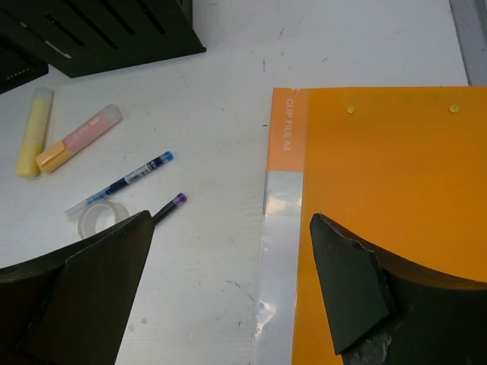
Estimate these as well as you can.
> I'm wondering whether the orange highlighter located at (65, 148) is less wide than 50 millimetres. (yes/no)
yes
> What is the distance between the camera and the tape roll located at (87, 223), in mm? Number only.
326
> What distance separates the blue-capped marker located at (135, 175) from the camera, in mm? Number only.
326
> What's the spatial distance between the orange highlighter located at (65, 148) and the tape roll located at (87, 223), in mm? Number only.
96
